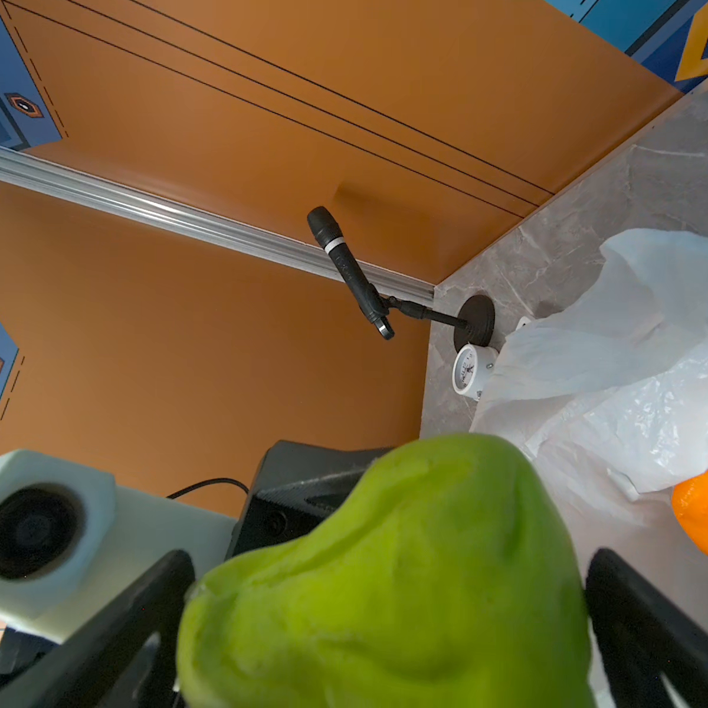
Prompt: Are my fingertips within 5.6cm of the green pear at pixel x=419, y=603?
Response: yes

